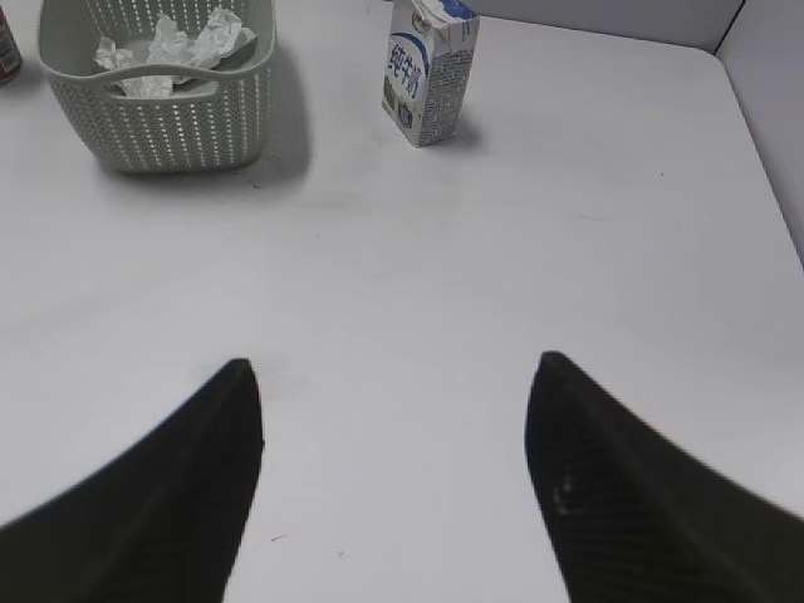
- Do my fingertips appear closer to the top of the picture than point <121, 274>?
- No.
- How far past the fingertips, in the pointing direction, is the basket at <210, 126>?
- Estimated 34.6 cm.
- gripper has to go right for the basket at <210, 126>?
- No.
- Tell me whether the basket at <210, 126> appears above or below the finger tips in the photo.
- In the photo, the basket at <210, 126> is above the finger tips.
